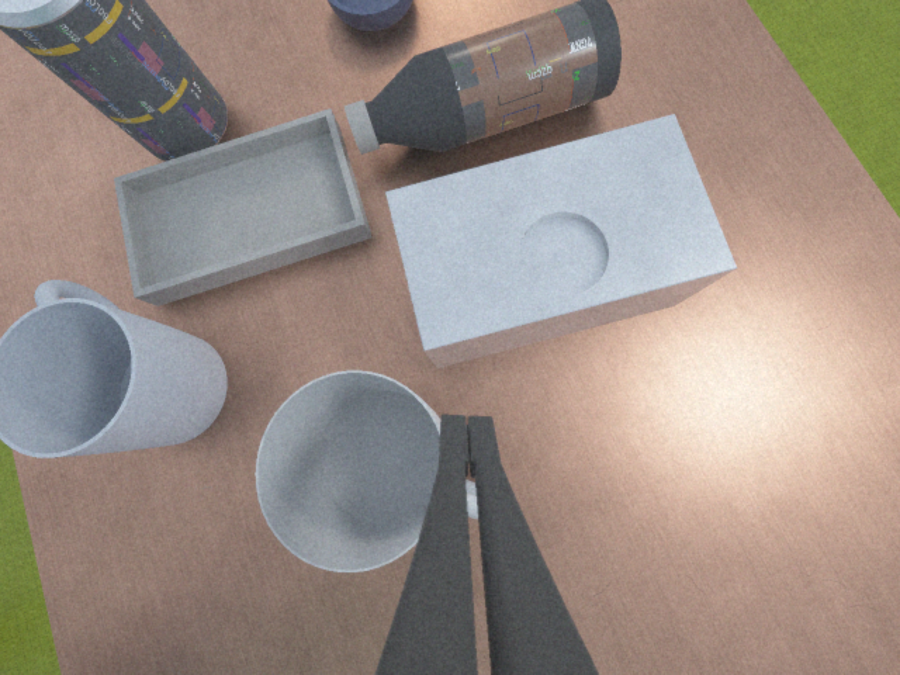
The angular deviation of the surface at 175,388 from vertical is 1 degree.
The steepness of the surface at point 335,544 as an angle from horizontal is 87 degrees.
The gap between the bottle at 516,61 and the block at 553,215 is 48 mm.
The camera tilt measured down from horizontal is 79 degrees.
